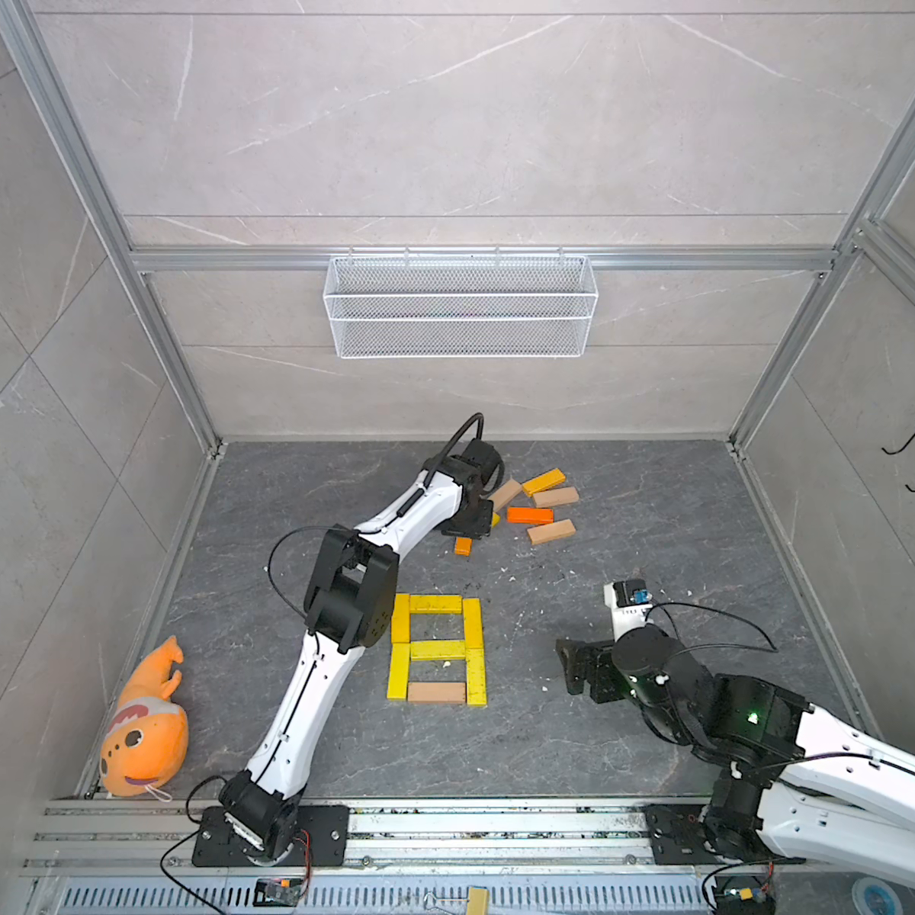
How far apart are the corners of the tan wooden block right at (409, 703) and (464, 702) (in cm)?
8.7
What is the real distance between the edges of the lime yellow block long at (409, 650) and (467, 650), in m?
0.094
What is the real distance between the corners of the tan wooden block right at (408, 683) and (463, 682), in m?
0.088
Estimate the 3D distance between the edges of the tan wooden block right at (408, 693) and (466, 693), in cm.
9.0
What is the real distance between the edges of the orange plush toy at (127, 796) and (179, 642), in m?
0.221
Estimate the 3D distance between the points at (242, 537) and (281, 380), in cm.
32.9
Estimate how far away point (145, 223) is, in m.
0.901
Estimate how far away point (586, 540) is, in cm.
106.6
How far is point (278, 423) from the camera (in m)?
1.241
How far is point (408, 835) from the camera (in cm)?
76.6
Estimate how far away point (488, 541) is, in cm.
106.5
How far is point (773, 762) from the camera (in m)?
0.505
